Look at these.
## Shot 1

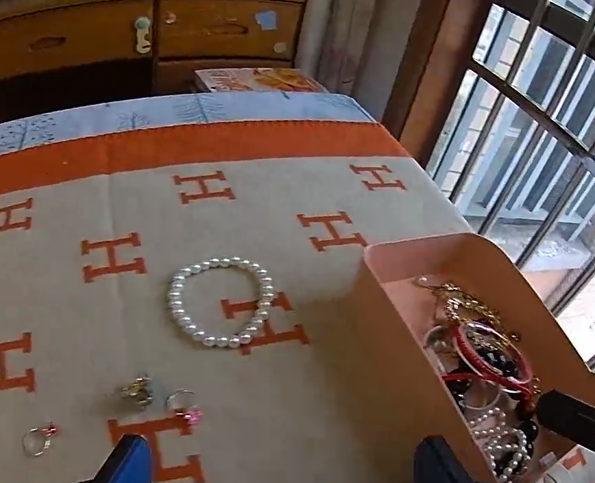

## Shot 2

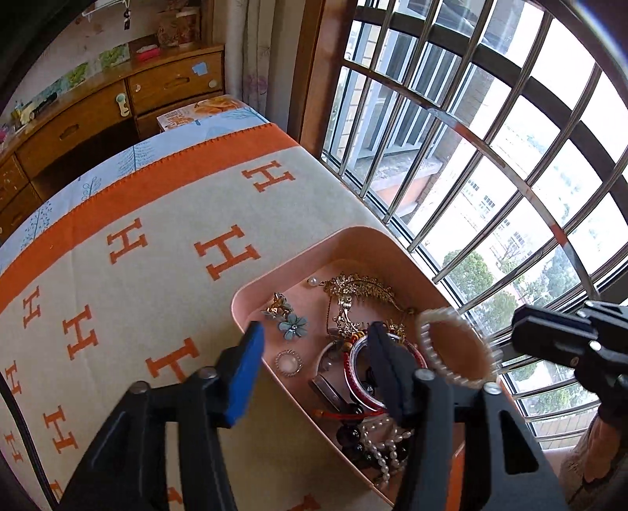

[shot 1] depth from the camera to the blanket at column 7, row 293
24.5 centimetres.
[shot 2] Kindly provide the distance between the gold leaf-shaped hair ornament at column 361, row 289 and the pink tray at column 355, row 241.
4.1 centimetres.
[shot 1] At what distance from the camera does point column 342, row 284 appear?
30.6 centimetres.
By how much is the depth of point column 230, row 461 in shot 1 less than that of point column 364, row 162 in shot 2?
85.8 centimetres.
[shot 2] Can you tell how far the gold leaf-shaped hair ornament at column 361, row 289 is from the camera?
20.0 centimetres.
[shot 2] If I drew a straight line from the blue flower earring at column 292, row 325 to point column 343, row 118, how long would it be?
77.3 centimetres.
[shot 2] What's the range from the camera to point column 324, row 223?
23.7 centimetres.
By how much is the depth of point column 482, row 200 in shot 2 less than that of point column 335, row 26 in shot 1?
51.9 centimetres.
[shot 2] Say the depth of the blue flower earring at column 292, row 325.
16.7 centimetres.
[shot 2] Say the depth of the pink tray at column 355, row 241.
19.2 centimetres.
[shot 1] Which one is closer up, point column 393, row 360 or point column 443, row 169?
Point column 393, row 360.
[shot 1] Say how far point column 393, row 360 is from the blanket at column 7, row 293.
26.5 centimetres.
